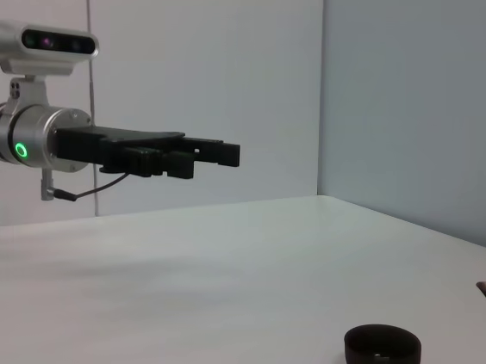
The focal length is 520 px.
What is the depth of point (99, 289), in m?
0.510
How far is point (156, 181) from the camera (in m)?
0.830
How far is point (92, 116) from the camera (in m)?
0.766
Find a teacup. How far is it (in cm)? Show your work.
Location: (381, 345)
Edge pixels: (345, 344), (421, 344)
Span in pixels = 421 - 345 = 76 px
Actual span ≈ 5.0 cm
Depth = focal length × actual span / span in pixels = 520 × 5.0 / 76 = 34.2 cm
